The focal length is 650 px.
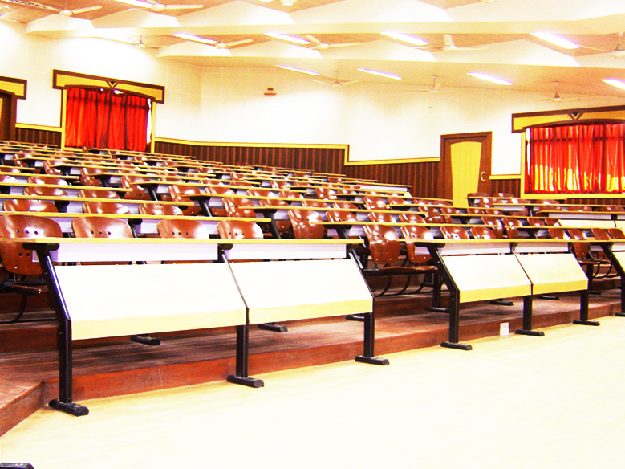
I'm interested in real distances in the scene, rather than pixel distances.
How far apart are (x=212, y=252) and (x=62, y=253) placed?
0.63m

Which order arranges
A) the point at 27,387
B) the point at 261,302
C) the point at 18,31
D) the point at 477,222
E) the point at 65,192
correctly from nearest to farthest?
the point at 27,387, the point at 261,302, the point at 65,192, the point at 477,222, the point at 18,31

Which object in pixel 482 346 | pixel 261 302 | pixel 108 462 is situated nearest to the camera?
pixel 108 462

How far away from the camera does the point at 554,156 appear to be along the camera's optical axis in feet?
34.1

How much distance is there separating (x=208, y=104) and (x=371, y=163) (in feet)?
11.1

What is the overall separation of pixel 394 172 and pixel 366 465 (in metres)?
10.8

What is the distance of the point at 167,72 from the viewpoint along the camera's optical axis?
12218mm

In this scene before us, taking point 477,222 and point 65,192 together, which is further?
point 477,222

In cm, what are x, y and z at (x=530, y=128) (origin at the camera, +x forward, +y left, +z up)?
(1064, -361, 176)

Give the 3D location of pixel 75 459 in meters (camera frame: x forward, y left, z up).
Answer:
(1.69, 0.62, -0.59)

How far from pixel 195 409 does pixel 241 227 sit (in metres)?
1.29

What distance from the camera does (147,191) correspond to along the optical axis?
5280 millimetres

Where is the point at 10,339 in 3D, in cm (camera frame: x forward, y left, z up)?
(255, 118, -41)

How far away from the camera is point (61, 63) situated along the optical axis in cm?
1112

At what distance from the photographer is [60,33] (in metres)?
10.7

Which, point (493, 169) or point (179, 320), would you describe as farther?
point (493, 169)

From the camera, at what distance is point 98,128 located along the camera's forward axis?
1160 cm

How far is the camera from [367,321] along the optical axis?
2961mm

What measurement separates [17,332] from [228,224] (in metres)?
1.08

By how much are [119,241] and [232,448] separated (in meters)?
0.87

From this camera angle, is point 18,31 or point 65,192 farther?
point 18,31

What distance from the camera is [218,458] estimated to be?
173 cm

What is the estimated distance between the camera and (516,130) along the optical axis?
10.8 metres
